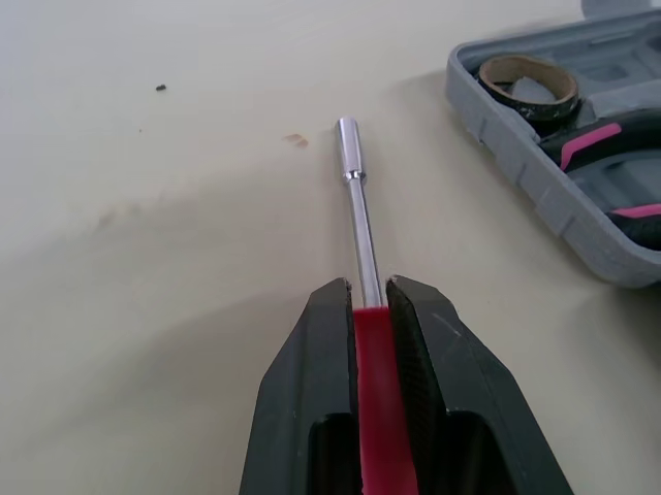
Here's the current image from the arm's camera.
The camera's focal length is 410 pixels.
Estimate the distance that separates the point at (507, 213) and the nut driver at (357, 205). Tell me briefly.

Around 56 mm.

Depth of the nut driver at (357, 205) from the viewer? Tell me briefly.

Approximately 136 mm.

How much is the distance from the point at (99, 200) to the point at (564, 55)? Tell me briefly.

That's roughly 204 mm.

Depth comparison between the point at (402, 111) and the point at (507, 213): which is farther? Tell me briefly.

The point at (402, 111) lies farther out.

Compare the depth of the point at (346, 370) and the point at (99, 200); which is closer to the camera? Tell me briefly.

The point at (346, 370), by the look of it.

